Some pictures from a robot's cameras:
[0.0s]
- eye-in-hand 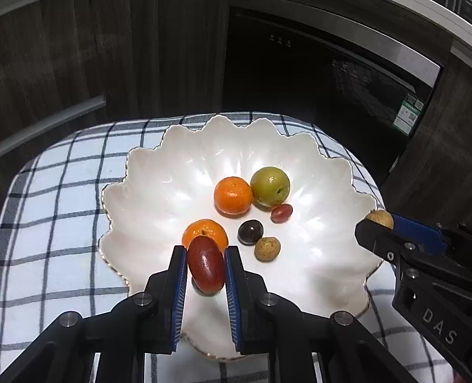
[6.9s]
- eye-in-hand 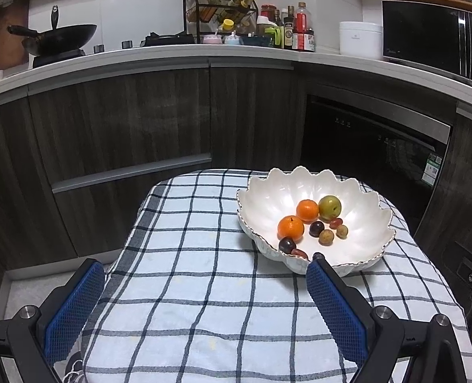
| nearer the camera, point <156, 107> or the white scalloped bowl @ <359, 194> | white scalloped bowl @ <359, 194> |
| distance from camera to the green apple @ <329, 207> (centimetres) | 44.1 |
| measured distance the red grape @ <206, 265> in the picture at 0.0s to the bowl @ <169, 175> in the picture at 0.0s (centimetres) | 19.4 |
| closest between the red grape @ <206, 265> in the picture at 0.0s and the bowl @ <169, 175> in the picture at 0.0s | red grape |
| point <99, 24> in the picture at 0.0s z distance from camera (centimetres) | 41.1 |
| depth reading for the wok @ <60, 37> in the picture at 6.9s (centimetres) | 57.0 |
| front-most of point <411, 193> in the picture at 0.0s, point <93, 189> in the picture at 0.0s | point <93, 189> in the picture at 0.0s |
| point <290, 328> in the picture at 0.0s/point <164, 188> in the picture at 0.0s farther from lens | point <164, 188> in the picture at 0.0s |
